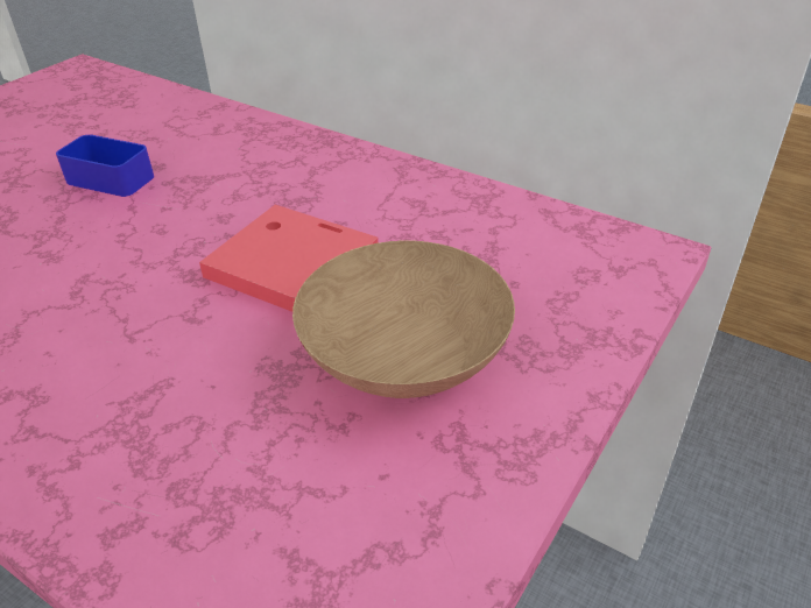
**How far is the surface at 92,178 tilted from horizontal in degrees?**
90°.

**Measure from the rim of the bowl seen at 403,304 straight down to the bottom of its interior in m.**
0.049 metres.

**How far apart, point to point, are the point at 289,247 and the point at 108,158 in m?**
0.291 metres.

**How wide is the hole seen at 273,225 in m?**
0.014 metres.

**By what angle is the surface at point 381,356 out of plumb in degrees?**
90°.

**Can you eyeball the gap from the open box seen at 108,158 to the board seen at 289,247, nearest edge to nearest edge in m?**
0.164 metres.

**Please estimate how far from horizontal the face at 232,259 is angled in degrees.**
0°.

